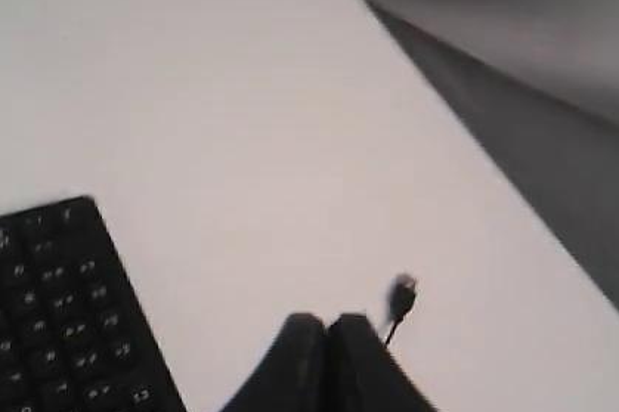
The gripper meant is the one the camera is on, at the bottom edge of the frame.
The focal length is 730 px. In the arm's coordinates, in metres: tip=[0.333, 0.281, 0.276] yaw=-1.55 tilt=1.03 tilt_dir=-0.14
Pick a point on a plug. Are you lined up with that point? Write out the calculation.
Plug: pixel (404, 297)
Going straight down, the gripper lands: below the picture
Error right in the picture ≈ 0.149 m
Error up in the picture ≈ 0.212 m
Picture right, in the arm's axes = (cos(yaw), sin(yaw)) = (cos(-1.55), sin(-1.55)) = (0.021, -1.000)
Picture up, in the arm's axes = (-sin(yaw), cos(yaw)) = (1.000, 0.021)
Move = error right × picture right + error up × picture up = 0.149 × (0.021, -1.000) + 0.212 × (1.000, 0.021) = (0.215, -0.145) m
Target = tip + move = (0.333, 0.281) + (0.215, -0.145) = (0.548, 0.136) m
Distance to move = √(0.215² + (-0.145)²) = 0.259 m
Lined up (within 0.02 m)? 0.259 ≥ 0.02, so no
